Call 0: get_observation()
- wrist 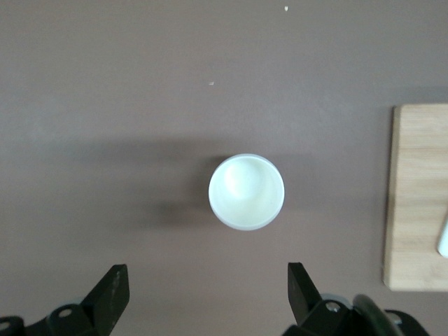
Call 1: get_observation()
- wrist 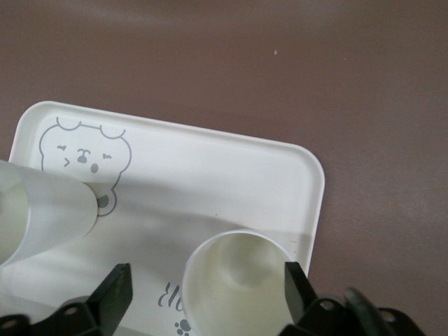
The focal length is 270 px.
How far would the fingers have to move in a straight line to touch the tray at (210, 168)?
It measures 4.3 inches.
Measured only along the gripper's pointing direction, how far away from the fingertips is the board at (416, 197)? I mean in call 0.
6.7 inches from the fingertips.
